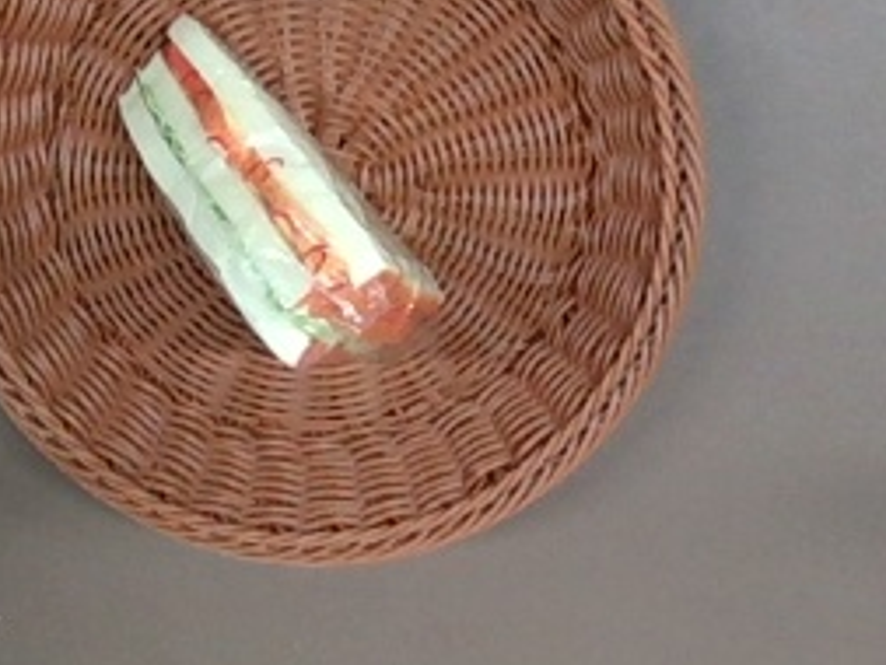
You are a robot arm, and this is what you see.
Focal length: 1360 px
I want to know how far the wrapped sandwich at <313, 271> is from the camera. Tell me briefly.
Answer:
Close to 45.0 centimetres.
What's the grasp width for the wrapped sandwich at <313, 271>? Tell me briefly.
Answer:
Somewhere near 5.4 centimetres.
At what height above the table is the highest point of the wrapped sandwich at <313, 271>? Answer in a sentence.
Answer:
Its top is 12.8 centimetres up.
